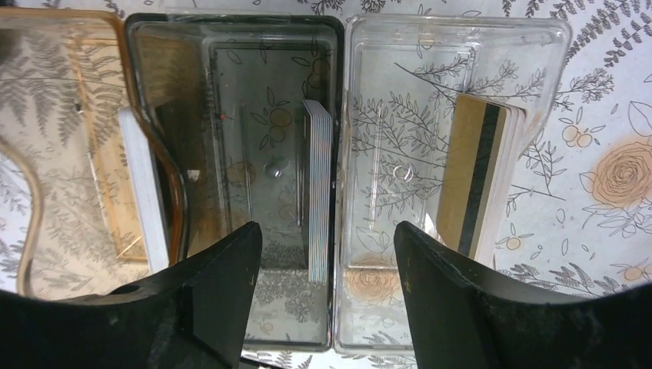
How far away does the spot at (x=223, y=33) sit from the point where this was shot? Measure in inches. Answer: 6.9 inches.
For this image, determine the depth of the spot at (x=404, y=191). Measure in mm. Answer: 211 millimeters.
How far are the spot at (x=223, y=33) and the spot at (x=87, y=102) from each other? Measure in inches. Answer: 3.7 inches.
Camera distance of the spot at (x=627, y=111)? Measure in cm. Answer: 18.8 centimeters.
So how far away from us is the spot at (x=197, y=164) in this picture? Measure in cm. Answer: 18.3 centimeters.
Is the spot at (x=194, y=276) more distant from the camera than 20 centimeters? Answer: No.
